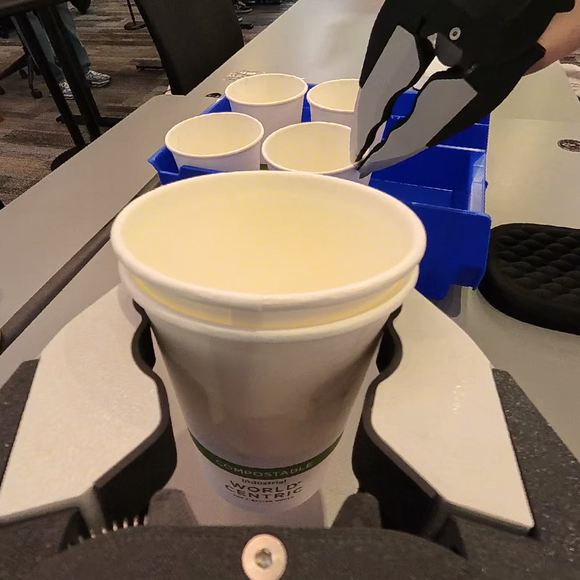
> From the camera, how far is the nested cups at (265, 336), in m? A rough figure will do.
Approx. 0.08 meters.
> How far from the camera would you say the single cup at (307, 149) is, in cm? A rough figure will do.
Approx. 34 centimeters.
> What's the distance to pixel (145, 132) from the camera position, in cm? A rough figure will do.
Approx. 60 centimeters.
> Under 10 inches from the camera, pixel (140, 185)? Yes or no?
No.
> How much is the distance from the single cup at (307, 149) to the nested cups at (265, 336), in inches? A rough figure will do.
Approx. 12 inches.
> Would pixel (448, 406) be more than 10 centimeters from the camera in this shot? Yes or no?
No.
